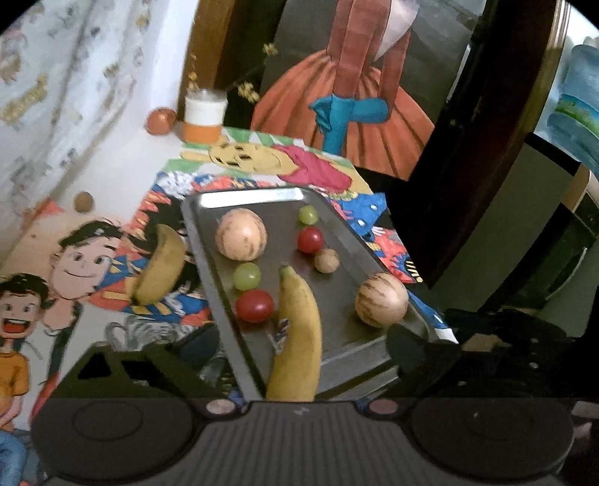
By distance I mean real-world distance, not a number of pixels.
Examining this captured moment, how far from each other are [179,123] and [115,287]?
1.612 ft

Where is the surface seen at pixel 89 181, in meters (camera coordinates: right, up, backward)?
(-0.316, 0.116, -0.312)

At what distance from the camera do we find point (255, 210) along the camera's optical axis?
0.37m

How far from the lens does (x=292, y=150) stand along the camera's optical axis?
56.8 cm

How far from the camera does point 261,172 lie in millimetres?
458

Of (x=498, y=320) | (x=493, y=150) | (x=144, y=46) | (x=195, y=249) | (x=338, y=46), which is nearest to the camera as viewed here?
(x=498, y=320)

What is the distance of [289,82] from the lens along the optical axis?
69.7 centimetres

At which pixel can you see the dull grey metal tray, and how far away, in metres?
(356,359), 0.234 metres

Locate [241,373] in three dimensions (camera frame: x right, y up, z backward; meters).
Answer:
(-0.044, -0.082, -0.185)

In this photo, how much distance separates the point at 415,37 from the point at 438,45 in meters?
0.09

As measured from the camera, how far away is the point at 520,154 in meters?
0.59

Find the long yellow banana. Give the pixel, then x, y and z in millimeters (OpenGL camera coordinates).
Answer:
(300, 337), at (-2, -59, -205)

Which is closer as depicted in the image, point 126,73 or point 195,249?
point 195,249

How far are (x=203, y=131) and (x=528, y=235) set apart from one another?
83.3cm

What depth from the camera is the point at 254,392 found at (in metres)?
0.18

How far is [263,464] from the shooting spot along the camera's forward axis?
0.138 feet

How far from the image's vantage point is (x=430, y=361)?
81mm

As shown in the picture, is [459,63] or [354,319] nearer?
[354,319]

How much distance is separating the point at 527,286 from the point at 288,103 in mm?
869
